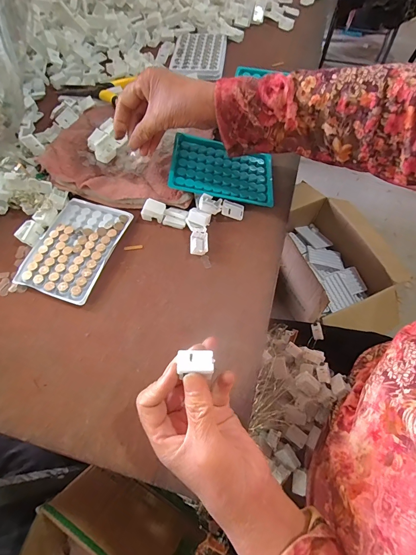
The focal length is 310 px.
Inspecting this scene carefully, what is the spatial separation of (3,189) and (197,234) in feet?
0.837

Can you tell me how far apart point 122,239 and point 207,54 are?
403mm

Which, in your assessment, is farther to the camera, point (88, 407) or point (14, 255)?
point (14, 255)

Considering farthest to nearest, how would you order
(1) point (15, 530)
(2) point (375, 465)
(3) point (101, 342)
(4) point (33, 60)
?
(1) point (15, 530) → (4) point (33, 60) → (3) point (101, 342) → (2) point (375, 465)

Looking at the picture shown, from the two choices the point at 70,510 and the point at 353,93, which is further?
the point at 70,510

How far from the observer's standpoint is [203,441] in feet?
0.695

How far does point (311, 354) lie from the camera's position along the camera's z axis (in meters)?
0.398

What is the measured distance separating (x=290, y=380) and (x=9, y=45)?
58.7 centimetres

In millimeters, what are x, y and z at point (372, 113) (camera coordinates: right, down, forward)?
(151, -150, 285)

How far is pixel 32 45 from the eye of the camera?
0.537 m

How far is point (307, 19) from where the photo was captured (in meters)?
0.620

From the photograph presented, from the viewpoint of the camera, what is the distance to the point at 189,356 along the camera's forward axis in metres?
0.234

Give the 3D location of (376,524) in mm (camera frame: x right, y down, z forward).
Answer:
(113, 165, 209)

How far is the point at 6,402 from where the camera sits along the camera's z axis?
0.297m

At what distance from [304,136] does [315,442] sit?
0.351 m

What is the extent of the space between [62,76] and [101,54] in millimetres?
95

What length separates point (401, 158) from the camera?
298 mm

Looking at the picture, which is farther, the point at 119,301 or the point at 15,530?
the point at 15,530

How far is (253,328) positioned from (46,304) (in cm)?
22.6

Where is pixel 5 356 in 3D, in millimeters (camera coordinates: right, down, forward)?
(-208, 81, 320)

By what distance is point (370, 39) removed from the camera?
1842 millimetres

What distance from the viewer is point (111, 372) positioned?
30.6cm

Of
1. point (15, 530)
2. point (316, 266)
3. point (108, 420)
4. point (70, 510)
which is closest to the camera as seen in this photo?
point (108, 420)
